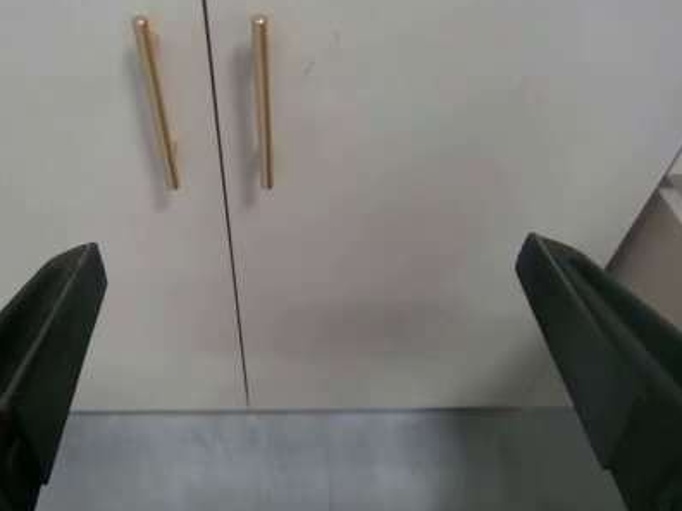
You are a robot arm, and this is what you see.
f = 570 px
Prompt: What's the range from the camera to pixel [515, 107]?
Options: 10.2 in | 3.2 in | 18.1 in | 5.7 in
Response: 18.1 in

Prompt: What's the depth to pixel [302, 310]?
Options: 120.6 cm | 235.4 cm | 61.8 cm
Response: 61.8 cm

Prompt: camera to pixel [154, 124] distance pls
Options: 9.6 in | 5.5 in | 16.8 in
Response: 16.8 in

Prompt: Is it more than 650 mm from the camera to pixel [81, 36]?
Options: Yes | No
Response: No

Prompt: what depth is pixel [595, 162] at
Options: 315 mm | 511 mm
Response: 511 mm

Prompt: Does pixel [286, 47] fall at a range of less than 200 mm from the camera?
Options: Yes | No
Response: No

